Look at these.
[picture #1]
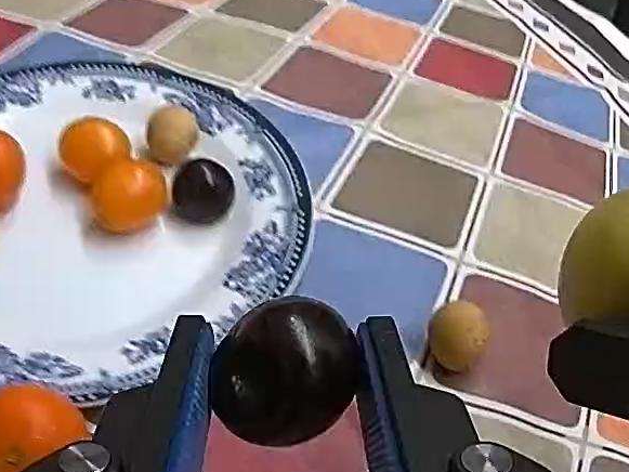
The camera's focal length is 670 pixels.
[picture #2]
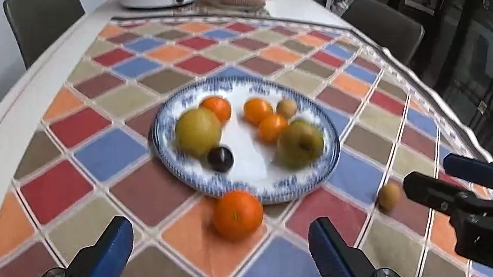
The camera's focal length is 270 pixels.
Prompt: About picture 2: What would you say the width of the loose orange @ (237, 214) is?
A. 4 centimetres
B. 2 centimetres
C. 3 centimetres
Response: A.

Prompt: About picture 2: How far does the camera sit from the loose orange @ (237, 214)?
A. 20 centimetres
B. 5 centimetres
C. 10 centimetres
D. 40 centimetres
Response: A.

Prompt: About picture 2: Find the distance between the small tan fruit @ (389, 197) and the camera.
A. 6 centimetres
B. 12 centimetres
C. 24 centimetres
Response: C.

